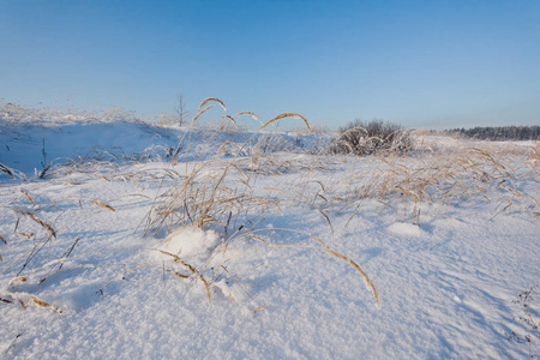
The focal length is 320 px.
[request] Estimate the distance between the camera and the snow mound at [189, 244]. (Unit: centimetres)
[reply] 106.3cm.
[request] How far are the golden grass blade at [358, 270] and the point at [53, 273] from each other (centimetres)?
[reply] 82.5cm.
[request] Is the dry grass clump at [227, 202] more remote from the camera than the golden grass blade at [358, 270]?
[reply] Yes.
